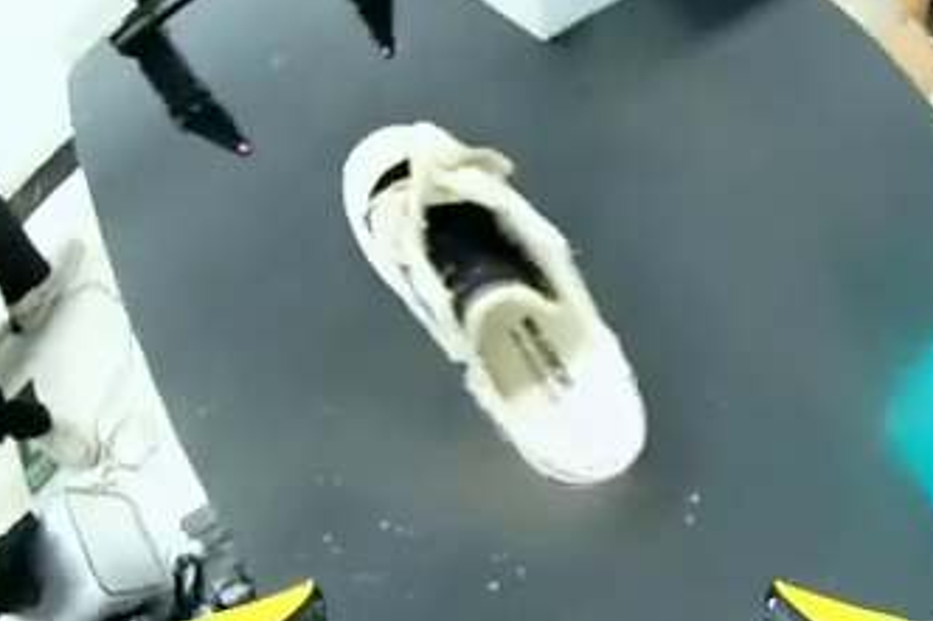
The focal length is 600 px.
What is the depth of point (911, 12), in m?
1.279
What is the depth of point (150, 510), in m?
0.973
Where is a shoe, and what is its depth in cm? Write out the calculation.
Location: (493, 302)
Endpoints: (438, 344), (571, 250)
Size in the image = √((571 − 438)² + (344 − 250)²) = 163 px
True size ≈ 8.6 cm
Depth = focal length × true size / size in the image = 600 × 8.6 / 163 = 31.7 cm
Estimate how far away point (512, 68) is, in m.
0.417
